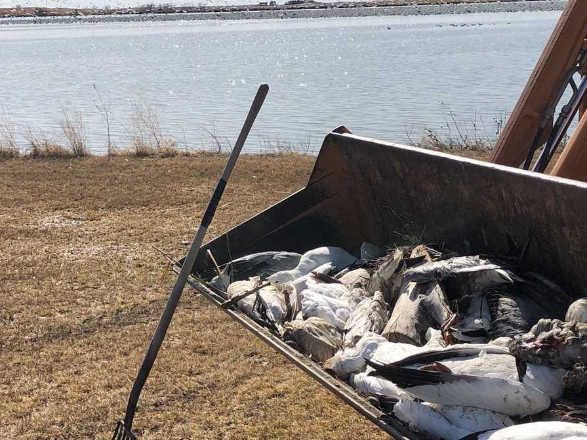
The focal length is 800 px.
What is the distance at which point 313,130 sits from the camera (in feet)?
57.3

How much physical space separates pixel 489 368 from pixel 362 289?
1241mm

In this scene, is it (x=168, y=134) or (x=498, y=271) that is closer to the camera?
(x=498, y=271)

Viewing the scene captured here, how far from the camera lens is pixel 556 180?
328 centimetres

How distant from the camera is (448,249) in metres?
4.11

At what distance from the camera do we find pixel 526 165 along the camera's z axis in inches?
179

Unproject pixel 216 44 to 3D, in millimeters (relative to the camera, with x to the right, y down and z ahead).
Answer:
(-5995, -13680, 62093)

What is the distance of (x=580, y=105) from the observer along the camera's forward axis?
4355mm

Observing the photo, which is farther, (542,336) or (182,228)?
(182,228)

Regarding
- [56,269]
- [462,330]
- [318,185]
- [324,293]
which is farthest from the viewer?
[56,269]

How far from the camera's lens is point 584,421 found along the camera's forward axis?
2.65 meters

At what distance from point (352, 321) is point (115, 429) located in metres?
1.19

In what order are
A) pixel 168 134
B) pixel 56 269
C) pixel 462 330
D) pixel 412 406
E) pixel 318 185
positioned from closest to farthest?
pixel 412 406
pixel 462 330
pixel 318 185
pixel 56 269
pixel 168 134

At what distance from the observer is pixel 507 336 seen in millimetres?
3147

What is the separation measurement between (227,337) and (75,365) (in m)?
1.03

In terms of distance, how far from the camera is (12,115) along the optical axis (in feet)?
72.0

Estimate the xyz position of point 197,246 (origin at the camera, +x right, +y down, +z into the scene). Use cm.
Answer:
(-45, 13, 374)

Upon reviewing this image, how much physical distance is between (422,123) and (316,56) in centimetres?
2789

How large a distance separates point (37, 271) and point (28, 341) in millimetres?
1619

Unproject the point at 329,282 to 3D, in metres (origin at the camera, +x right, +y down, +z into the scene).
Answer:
(0.18, 0.32, 4.12)

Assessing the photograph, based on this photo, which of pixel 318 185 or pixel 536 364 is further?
pixel 318 185

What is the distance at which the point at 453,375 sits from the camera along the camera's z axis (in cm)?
274

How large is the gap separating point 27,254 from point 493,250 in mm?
4994
